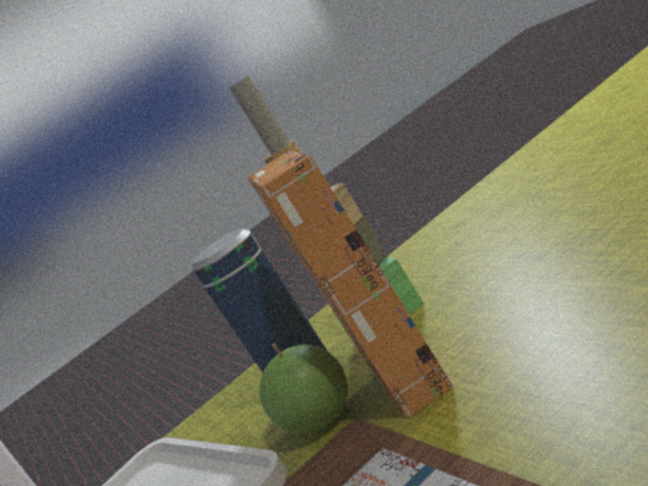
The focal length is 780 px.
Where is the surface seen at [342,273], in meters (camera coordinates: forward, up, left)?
(0.465, -0.018, -0.011)

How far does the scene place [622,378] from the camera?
403 mm

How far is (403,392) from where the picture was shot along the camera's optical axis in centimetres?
48.4

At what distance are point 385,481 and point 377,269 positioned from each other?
0.400ft

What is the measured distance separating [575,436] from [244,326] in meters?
0.273

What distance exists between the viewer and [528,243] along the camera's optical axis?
24.73 inches

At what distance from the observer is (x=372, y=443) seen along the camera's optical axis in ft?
1.581

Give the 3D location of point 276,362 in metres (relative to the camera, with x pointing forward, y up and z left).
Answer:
(0.529, -0.082, 0.033)

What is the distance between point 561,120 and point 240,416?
0.505 meters

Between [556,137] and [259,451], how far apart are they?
0.496m

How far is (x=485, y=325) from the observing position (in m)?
0.542

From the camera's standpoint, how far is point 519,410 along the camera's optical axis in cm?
42.8

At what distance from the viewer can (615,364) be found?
16.46 inches

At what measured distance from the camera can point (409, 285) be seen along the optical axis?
0.632m

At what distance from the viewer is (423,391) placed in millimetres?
486

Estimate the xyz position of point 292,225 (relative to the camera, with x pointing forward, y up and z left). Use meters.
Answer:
(0.455, 0.010, 0.019)

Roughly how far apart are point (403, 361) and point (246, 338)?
15.3 cm
